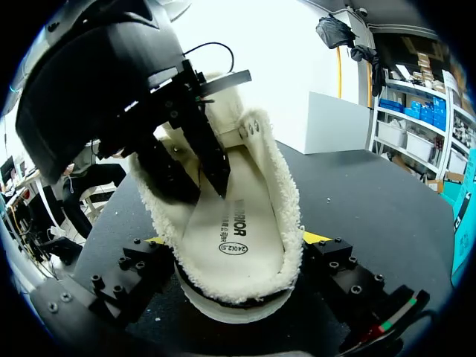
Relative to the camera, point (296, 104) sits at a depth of 12.4in.
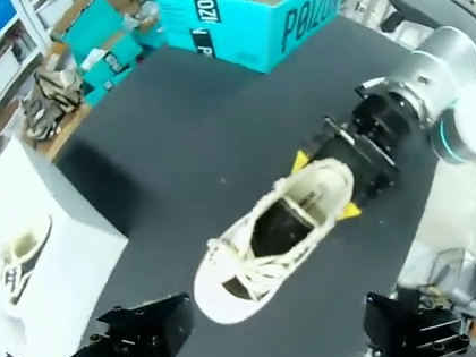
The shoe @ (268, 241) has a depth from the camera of 9.9in.
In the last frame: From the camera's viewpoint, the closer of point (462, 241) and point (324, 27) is point (324, 27).
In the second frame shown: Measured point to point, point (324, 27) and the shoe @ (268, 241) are 23.5in apart.
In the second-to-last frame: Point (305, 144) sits 12.6in from the camera.
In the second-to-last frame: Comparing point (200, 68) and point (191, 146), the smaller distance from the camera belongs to point (191, 146).
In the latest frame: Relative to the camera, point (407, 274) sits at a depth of 32.6in.
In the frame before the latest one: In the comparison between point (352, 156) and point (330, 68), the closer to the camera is point (352, 156).
